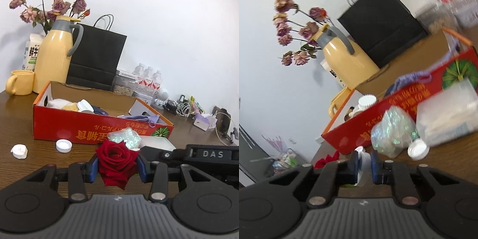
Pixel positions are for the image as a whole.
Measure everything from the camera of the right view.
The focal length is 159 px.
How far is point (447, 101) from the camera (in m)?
0.169
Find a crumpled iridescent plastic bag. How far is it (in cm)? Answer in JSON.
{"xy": [391, 133], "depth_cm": 19.7}
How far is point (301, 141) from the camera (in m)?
1.537
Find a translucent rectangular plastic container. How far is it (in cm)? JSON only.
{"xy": [452, 115], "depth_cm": 15.4}
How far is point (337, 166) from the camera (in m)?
0.090
